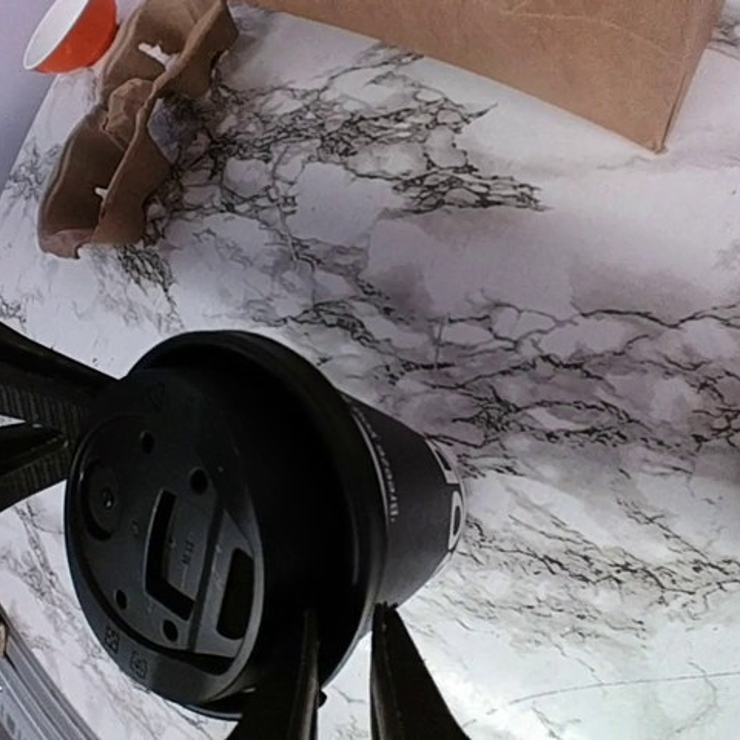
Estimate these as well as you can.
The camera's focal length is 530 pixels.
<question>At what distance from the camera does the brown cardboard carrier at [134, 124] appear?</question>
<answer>About 11.6 inches.</answer>
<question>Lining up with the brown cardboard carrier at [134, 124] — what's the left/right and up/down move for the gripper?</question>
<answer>Shift it 5.0 inches to the left and 3.7 inches up.</answer>
